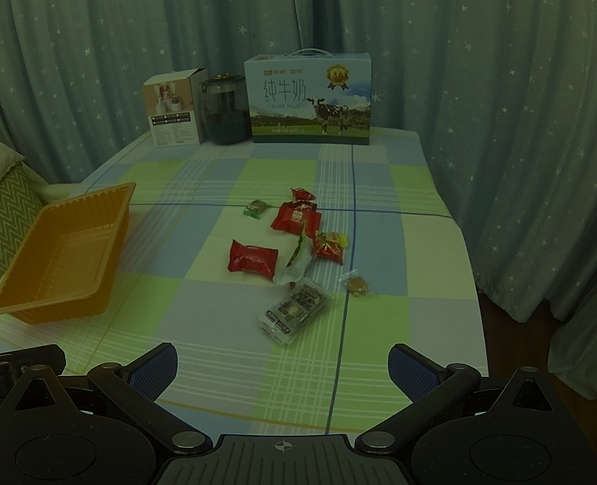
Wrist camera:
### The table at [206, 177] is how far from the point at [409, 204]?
0.396 metres

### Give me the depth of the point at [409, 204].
0.531 metres

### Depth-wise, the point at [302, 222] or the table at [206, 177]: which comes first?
The point at [302, 222]

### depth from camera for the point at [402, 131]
0.791 metres

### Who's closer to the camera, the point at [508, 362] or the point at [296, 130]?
The point at [296, 130]

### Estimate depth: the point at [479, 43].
0.642 metres

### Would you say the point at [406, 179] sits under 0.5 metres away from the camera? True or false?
False

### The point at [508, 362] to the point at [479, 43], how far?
1.147 metres

